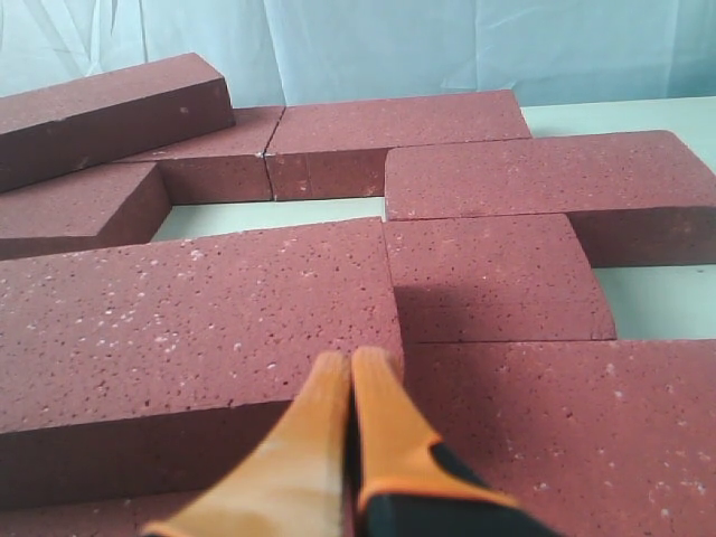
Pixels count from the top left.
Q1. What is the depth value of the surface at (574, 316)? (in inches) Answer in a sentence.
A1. The z-distance from the camera to the surface at (574, 316) is 11.8 inches.

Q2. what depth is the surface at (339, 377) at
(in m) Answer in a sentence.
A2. The surface at (339, 377) has a depth from the camera of 0.101 meters.

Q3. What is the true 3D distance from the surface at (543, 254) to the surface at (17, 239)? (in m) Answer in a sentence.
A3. The surface at (17, 239) lies at a distance from the surface at (543, 254) of about 0.379 meters.

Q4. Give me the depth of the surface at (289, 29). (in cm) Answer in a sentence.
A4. The distance from the camera to the surface at (289, 29) is 67.4 centimeters.

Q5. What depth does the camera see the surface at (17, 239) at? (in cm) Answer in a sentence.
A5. The surface at (17, 239) has a depth from the camera of 42.0 centimeters.

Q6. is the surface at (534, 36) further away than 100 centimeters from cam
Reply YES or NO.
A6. NO

